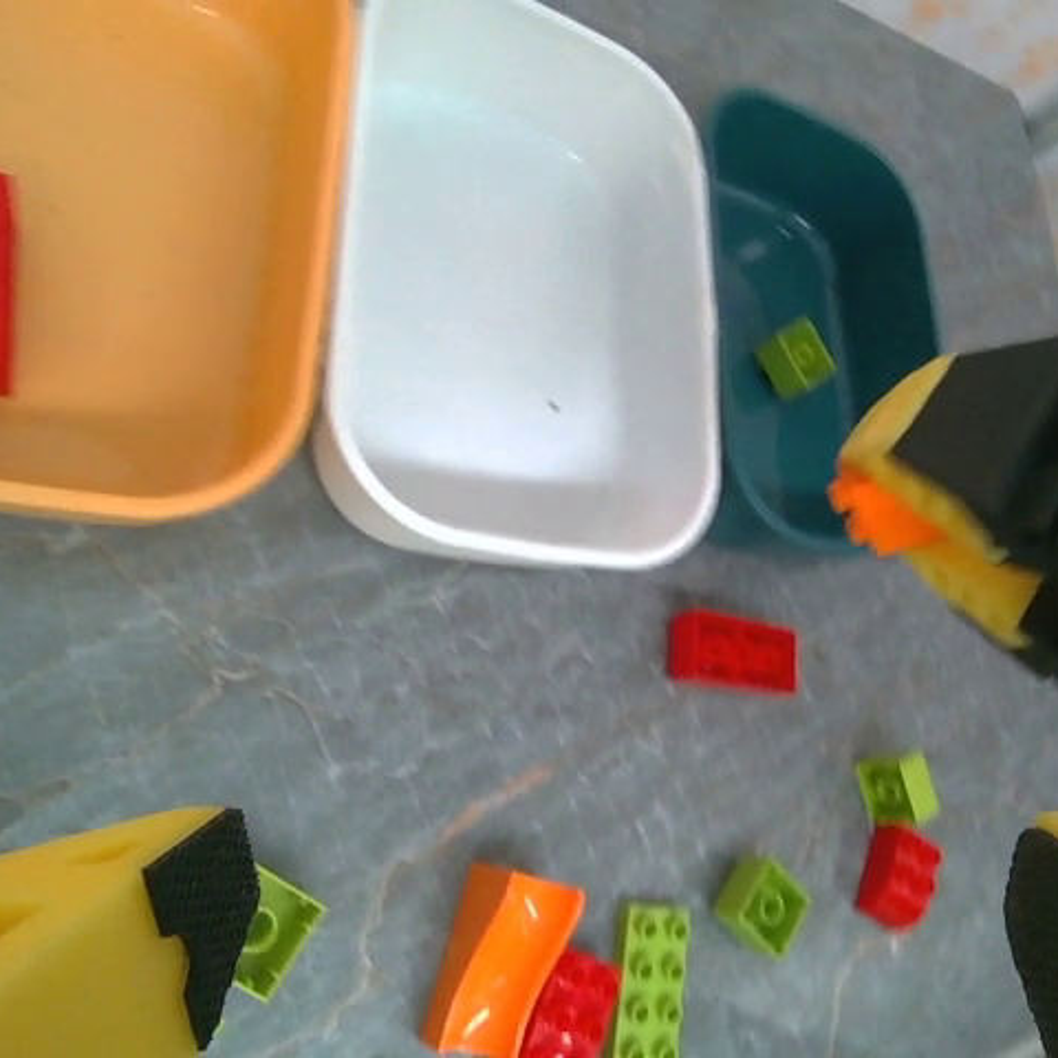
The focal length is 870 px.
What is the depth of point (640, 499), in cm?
39.6
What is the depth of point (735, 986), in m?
0.393
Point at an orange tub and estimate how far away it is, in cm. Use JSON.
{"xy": [168, 133], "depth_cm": 33.3}
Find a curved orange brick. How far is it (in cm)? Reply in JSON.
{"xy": [514, 920], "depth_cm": 31.3}
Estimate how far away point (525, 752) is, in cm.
36.2
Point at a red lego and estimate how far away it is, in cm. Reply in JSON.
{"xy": [715, 649], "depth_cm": 40.5}
